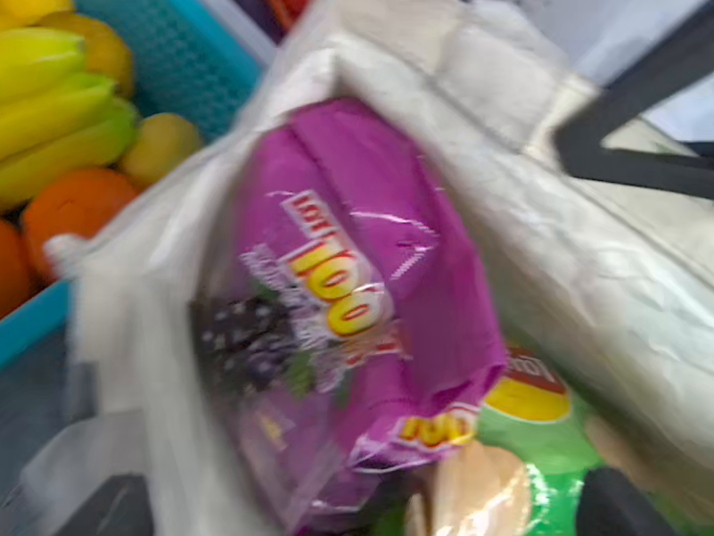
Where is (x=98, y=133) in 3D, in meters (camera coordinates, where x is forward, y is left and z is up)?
(0.354, 0.156, 0.078)

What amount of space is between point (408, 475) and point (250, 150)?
0.430 feet

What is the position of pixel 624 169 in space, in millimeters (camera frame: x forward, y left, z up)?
(189, -85, 30)

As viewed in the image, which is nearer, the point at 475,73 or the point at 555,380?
the point at 475,73

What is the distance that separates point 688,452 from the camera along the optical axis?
246mm

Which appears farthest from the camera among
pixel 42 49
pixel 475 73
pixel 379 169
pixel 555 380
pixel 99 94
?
pixel 99 94

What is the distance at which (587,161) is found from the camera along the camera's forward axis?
7.56 inches

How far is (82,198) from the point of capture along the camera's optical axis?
13.53 inches

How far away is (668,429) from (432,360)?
10.0cm

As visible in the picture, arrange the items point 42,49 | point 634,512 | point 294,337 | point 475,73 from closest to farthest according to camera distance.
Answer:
point 634,512 → point 475,73 → point 294,337 → point 42,49

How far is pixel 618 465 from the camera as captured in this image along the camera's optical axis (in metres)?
0.26

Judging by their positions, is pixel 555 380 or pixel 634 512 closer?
pixel 634 512

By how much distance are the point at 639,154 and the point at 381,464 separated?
0.13 metres

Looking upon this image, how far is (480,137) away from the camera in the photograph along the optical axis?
209mm

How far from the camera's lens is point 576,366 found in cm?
27.1

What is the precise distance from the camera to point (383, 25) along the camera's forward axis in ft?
0.66

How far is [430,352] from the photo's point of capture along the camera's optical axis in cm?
22.2

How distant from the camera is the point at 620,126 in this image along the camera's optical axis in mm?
184

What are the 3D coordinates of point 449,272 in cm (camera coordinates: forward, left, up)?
(22.3, -3.4, 0.0)

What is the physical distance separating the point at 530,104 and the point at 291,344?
129mm

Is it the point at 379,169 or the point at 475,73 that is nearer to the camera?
the point at 475,73

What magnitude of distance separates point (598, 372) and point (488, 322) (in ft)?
0.26

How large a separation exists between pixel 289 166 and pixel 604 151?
114mm
